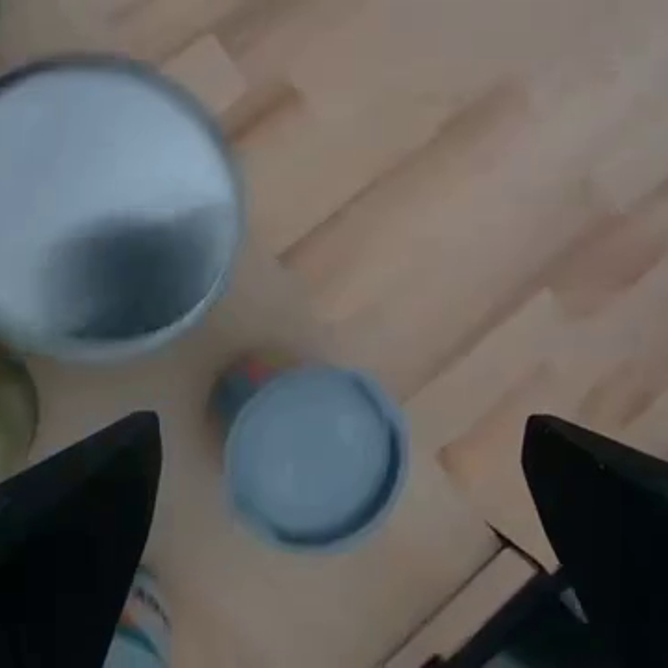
What gripper opening do I need for the smaller can at (312, 451) in metres? Digits only. -> 0.061
